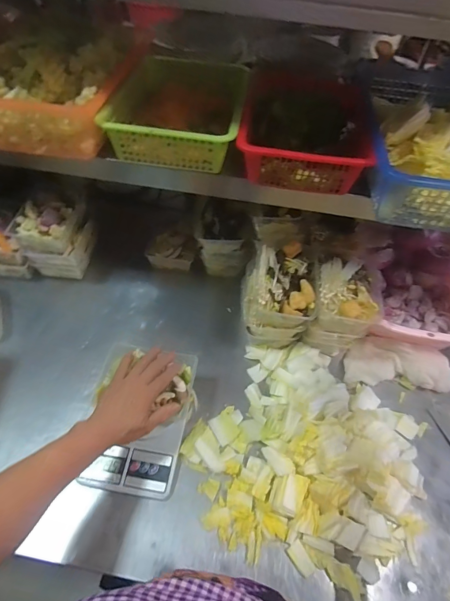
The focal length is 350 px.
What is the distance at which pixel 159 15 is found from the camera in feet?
2.58

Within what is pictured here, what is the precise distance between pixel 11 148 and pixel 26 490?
48.3 cm

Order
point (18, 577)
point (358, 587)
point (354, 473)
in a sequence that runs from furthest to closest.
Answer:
1. point (18, 577)
2. point (354, 473)
3. point (358, 587)

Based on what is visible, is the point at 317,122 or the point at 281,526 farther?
the point at 317,122

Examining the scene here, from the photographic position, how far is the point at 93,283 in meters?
0.84

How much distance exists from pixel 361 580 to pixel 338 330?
0.38m

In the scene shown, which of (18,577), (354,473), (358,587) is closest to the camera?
(358,587)

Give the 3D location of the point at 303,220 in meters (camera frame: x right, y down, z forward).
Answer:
(0.169, -0.173, 0.755)

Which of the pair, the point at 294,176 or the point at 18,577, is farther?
the point at 18,577

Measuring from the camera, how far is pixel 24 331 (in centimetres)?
73.4

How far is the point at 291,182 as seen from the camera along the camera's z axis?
0.52 meters

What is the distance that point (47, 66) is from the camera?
19.44 inches

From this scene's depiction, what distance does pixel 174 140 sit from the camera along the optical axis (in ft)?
1.64

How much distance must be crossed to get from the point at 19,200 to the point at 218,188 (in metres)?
0.47

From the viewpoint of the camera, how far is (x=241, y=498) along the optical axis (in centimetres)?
56.6

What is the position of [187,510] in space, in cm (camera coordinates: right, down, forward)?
(-5.8, 33.0, 56.0)

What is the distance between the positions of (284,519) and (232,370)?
272mm

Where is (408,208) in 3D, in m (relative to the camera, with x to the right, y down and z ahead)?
(0.245, -0.122, 0.467)

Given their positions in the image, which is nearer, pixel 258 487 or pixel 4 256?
pixel 258 487

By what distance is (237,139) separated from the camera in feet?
1.61

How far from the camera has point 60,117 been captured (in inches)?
19.29

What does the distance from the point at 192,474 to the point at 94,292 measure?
1.474ft

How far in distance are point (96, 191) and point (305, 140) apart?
0.65 m
